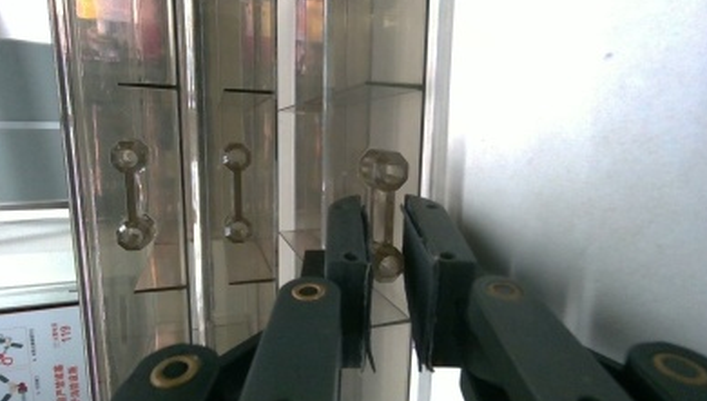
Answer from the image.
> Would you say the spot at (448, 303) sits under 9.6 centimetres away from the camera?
Yes.
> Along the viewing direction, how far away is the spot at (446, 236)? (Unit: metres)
0.079 metres.
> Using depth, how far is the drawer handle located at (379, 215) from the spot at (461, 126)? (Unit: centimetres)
3.3 centimetres.
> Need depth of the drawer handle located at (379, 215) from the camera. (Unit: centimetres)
10.0 centimetres.
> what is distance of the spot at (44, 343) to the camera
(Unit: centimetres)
108.1 centimetres.
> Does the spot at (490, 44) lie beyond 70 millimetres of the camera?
Yes.
